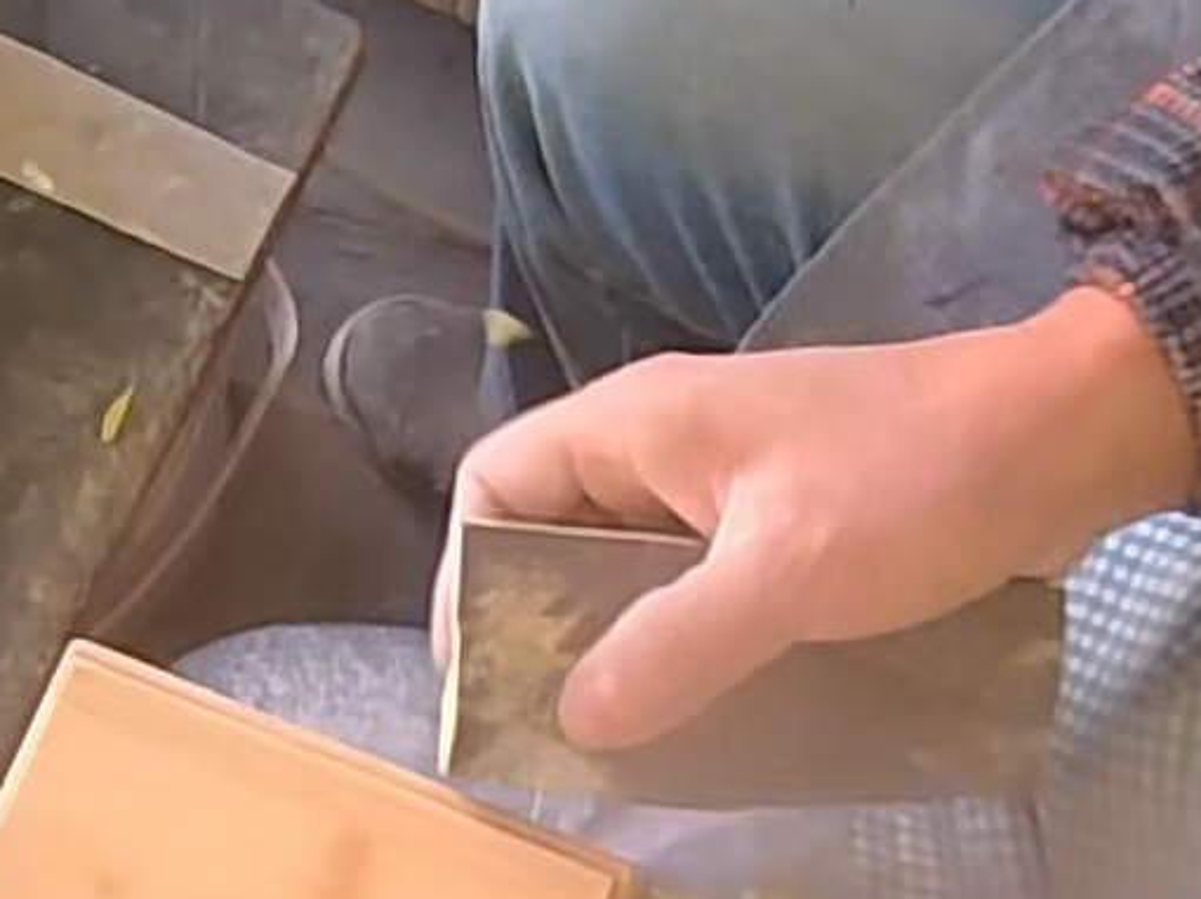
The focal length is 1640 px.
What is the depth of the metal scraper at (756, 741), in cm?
32.4
